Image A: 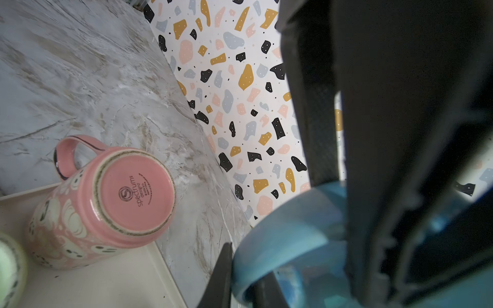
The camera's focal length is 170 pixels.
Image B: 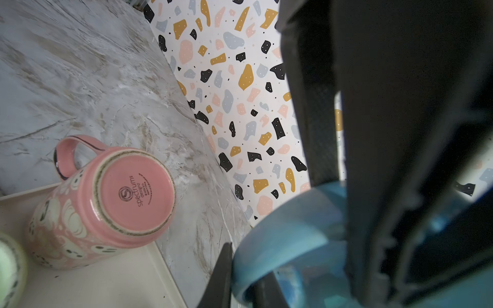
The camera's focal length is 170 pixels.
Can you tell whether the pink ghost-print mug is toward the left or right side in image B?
Left.
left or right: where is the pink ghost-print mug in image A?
Left.
